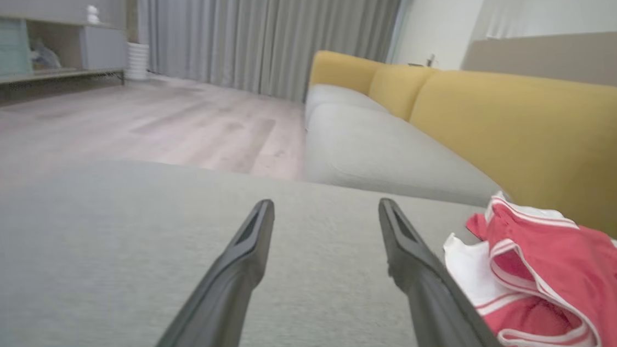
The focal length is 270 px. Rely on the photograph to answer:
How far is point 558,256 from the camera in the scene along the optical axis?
0.773ft

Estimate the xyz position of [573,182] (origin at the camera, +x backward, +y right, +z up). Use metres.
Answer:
(-0.619, 0.672, -0.022)

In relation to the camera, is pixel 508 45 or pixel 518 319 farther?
pixel 508 45

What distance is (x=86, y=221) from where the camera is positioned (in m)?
0.275

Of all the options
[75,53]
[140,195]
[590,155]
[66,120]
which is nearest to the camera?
[140,195]

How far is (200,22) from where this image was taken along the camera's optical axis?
10.992 ft

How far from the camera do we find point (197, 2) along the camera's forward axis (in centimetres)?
327.4

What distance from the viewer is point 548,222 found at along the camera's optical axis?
27.2 centimetres

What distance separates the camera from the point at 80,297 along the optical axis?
0.198m

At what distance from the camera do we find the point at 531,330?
19.5 cm

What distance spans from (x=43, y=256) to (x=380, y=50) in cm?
385.2

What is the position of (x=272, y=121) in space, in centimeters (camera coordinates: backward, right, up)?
(-236.3, -30.4, 44.3)

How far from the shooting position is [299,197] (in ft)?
1.305

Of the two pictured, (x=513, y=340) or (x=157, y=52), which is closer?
(x=513, y=340)

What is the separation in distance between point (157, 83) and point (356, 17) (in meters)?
2.449

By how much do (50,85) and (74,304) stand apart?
282.2 centimetres

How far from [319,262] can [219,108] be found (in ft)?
7.929

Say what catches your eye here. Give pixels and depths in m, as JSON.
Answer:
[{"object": "garment", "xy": [555, 295], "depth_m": 0.188}]
